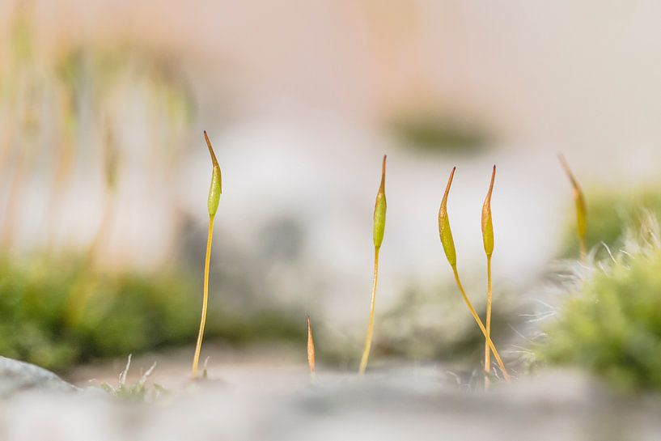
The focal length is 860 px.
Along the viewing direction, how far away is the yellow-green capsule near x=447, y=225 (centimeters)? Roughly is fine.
4 centimeters

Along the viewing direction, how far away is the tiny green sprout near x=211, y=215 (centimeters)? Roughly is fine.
4 centimeters

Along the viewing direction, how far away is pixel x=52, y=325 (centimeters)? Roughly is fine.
6 centimeters

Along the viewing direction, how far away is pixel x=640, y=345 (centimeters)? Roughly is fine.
3 centimeters

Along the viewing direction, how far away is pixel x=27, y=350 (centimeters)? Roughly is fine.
6 centimeters

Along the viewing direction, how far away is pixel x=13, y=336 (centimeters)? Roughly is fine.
6 centimeters

